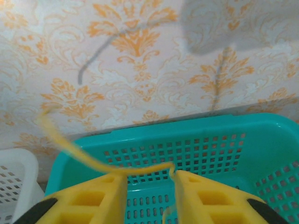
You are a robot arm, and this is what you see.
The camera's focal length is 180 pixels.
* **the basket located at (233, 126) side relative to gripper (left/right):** right
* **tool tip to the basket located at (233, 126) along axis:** 99 millimetres
